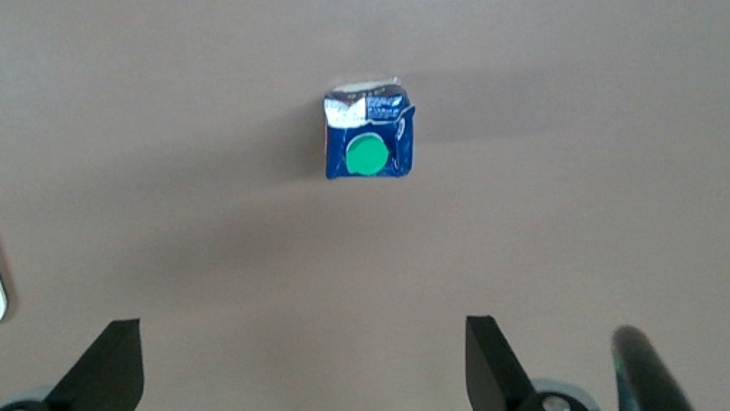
Q1. which way in the cam pic up or down so the jaws face the milk at (x=368, y=140)
A1. Up

Q2. how far sideways is the milk at (x=368, y=140) from the tool tip
In centimetres, please.
A2. Right by 3.5cm

Q3. If we only count the gripper's forward direction, how far is the milk at (x=368, y=140) from the fingertips, in centimetres?
A3. 26.9cm

